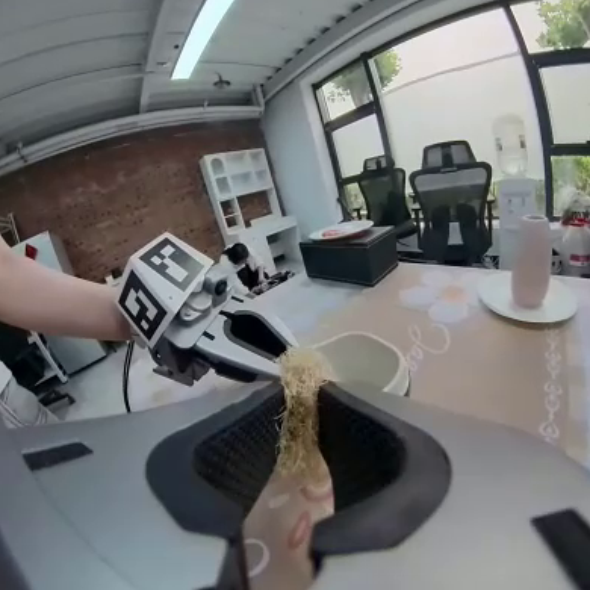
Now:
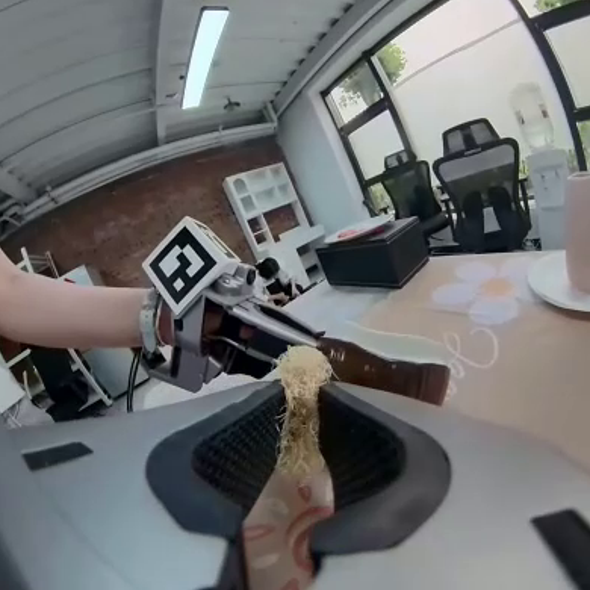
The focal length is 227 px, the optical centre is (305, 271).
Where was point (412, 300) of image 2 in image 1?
[382, 297]
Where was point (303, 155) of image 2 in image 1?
[284, 143]
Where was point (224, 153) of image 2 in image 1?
[204, 130]
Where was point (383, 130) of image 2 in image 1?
[367, 133]
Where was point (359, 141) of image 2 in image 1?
[341, 139]
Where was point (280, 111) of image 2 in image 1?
[269, 96]
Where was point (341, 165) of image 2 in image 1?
[320, 160]
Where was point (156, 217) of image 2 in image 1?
[127, 187]
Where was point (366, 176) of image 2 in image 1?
[344, 174]
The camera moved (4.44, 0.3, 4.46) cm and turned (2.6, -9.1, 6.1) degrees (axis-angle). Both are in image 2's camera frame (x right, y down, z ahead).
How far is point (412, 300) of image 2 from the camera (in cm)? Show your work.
Same point in image 1: (382, 297)
Lens distortion: too large to triangulate
Estimated depth ≈ 33.4 cm
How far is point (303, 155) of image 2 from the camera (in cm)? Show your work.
Same point in image 1: (284, 143)
Lens distortion: too large to triangulate
Estimated depth ≈ 332.7 cm
